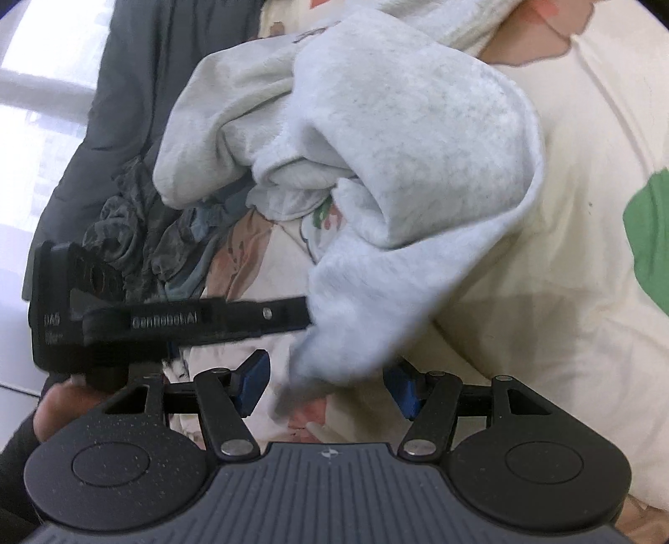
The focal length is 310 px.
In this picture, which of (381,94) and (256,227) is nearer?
(381,94)

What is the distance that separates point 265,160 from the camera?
0.244 meters

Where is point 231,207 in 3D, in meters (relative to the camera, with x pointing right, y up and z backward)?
(-0.149, 0.109, -0.425)

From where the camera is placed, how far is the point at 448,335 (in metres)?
0.161

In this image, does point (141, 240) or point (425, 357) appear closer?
point (425, 357)

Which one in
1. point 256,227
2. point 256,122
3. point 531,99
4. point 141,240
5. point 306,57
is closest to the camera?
point 531,99

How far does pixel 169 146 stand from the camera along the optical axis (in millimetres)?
347

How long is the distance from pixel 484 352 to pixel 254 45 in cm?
47.7

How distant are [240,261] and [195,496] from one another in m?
0.369

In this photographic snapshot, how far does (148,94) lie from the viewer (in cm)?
51.2

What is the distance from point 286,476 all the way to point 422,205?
0.115 m

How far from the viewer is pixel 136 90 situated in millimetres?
498

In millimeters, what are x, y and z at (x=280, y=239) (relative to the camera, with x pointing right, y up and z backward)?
(-58, 46, -330)

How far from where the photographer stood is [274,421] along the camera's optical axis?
26.2 centimetres

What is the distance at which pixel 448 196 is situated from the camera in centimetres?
12.7

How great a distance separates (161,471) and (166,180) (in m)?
0.394

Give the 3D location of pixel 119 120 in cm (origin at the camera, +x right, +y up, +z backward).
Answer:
(-49.7, 37.6, -52.0)

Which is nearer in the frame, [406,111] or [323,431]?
[406,111]

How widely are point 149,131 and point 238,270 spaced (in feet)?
1.593

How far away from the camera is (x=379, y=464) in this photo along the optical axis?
0.053 meters

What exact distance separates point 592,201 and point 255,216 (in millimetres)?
360

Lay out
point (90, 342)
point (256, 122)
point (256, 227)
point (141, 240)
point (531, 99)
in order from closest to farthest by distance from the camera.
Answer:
point (90, 342) < point (531, 99) < point (256, 122) < point (256, 227) < point (141, 240)

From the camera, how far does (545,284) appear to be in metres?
0.125
